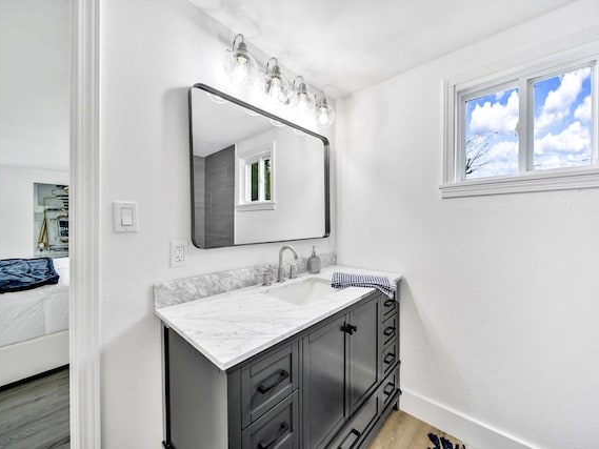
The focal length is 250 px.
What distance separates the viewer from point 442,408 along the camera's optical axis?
1.51 m

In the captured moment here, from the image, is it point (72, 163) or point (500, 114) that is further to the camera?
point (500, 114)

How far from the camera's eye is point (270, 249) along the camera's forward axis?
64.3 inches

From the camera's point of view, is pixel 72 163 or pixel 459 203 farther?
pixel 459 203

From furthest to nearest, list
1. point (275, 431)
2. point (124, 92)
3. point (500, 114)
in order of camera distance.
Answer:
point (500, 114) → point (124, 92) → point (275, 431)

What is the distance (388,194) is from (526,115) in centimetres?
85

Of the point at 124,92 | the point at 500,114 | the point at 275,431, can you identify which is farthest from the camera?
the point at 500,114

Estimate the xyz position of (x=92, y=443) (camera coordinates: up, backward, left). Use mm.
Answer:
(-834, -994, 784)

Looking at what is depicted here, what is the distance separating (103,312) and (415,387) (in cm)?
184

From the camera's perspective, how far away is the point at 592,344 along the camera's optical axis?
3.54 ft

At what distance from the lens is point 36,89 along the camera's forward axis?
81.8 inches

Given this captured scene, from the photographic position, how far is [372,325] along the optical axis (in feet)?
4.64

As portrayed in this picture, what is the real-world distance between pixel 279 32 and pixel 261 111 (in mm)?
432

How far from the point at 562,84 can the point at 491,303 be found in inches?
48.0

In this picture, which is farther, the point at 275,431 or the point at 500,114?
the point at 500,114

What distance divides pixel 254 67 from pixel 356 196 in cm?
111

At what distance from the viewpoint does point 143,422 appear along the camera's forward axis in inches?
43.7

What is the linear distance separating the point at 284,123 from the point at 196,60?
590mm

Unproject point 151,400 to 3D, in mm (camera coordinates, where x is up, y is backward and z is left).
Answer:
(-772, -1131, 645)

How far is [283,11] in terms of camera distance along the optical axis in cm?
127

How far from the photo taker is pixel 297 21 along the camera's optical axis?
133 cm

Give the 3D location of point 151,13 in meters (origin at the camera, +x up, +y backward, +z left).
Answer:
(0.94, -1.15, 0.65)

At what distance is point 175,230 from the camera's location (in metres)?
1.21
